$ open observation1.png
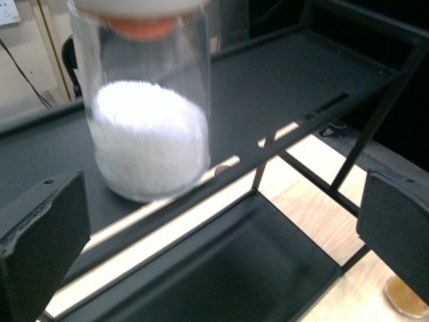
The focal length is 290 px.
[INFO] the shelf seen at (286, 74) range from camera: 0.311 metres.
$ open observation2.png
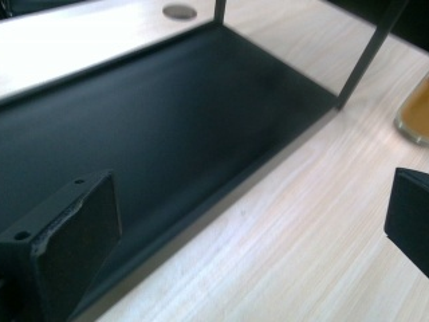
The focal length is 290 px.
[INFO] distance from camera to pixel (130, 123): 0.262 metres.
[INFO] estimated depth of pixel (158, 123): 0.267 metres.
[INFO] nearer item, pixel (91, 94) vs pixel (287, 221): Pixel (287, 221).
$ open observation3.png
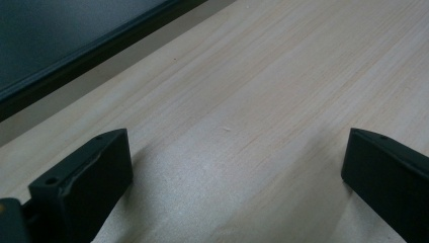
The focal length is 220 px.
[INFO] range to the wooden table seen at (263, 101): 0.144 metres.
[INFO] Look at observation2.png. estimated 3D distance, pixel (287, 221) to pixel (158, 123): 0.140 metres.
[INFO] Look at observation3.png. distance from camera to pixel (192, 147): 0.133 metres.
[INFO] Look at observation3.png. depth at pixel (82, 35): 0.158 metres.
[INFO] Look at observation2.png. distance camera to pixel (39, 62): 0.308 metres.
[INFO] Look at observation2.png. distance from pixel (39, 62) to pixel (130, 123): 0.137 metres.
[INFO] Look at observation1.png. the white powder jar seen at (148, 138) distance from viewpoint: 0.173 metres.
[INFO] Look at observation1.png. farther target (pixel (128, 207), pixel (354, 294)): Pixel (354, 294).
